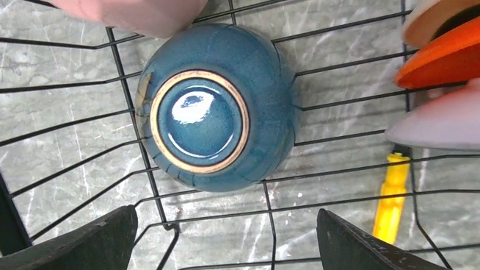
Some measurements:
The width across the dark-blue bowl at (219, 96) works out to 10.6 centimetres.
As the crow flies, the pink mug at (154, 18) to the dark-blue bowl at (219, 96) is 6.2 centimetres.
